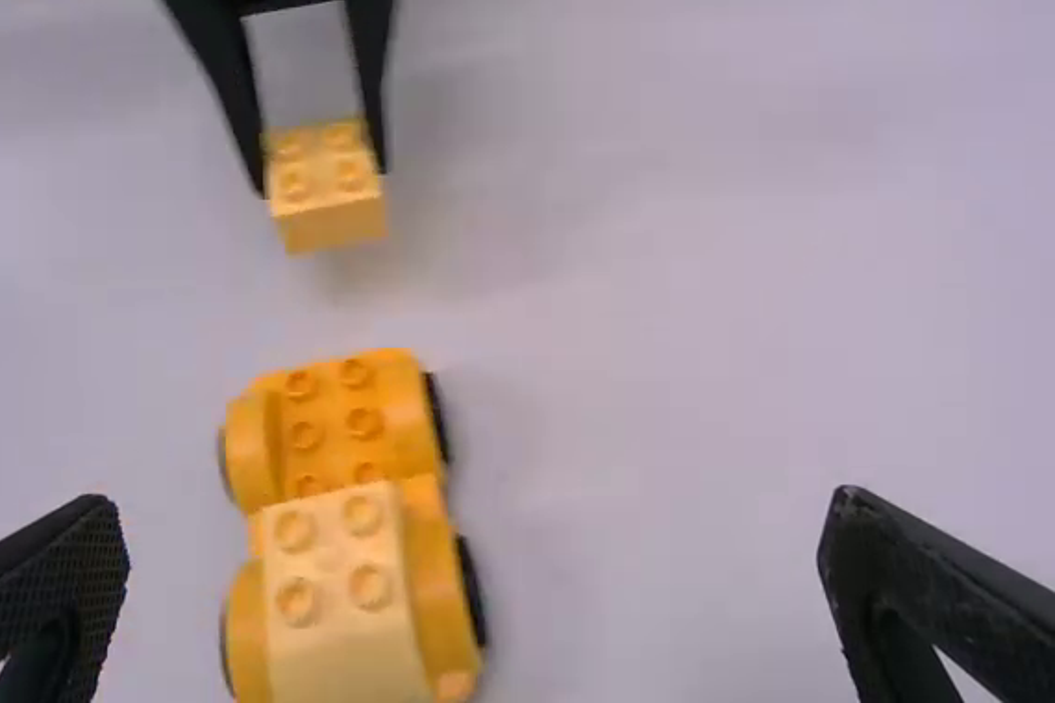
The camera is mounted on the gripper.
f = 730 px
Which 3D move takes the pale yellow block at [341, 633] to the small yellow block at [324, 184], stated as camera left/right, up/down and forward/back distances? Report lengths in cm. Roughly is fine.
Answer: left: 2, up: 10, forward: 6
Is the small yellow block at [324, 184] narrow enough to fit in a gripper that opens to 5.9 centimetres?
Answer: yep
